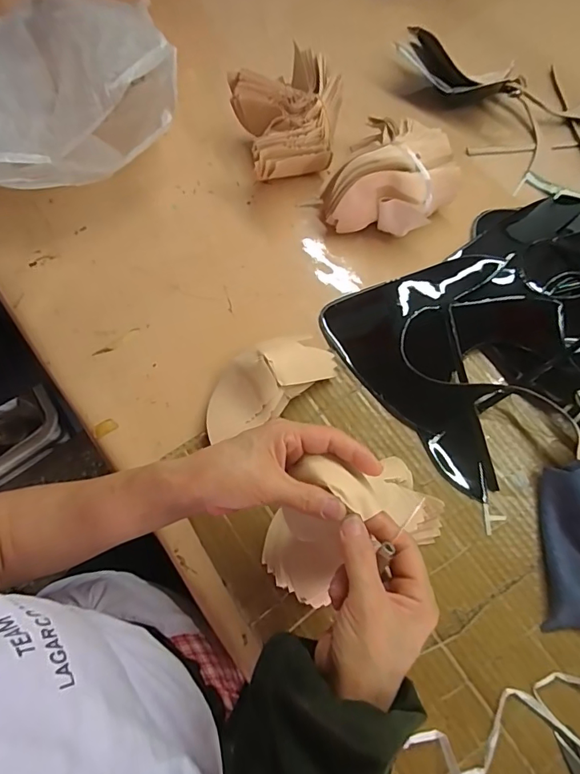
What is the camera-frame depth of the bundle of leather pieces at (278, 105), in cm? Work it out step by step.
Edges: (294, 43), (294, 177)
Real size parallel to the image plane ≈ 17.1 cm
Size in pixels = 177 - 43 = 134 px
Focal length ≈ 450 px
Distance = focal length * real size / size in pixels = 450 * 17.1 / 134 = 57.4 cm
